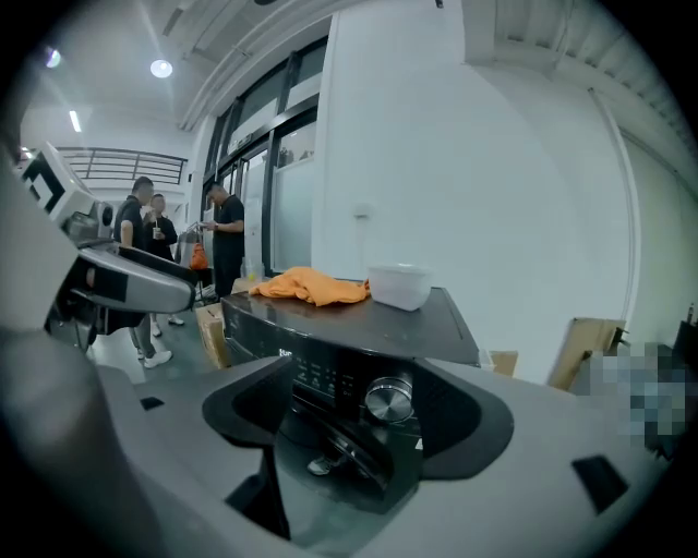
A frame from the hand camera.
Give the pixel coordinates of the dial.

(x=389, y=398)

